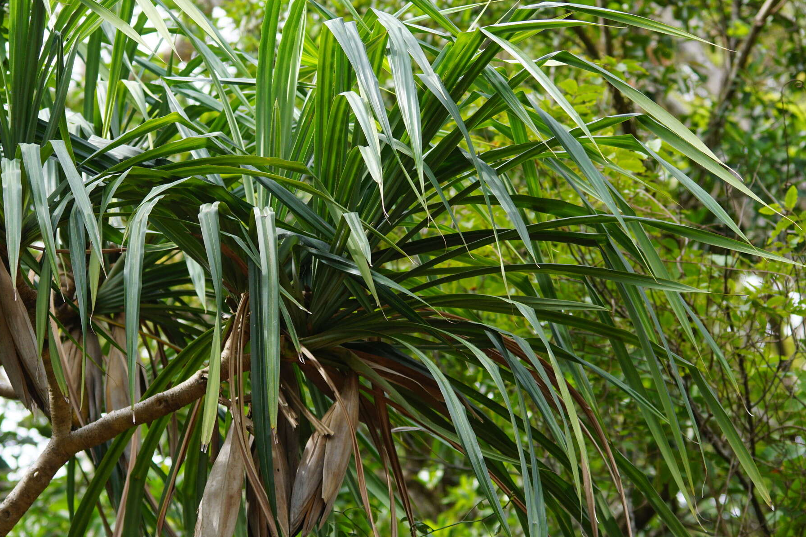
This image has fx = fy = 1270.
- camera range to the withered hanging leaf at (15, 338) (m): 2.89
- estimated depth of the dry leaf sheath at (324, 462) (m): 2.95
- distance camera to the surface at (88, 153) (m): 3.34
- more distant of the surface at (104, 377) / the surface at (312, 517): surface at (104, 377)
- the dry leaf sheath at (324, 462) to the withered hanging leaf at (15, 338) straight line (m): 0.76
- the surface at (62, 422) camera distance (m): 3.12
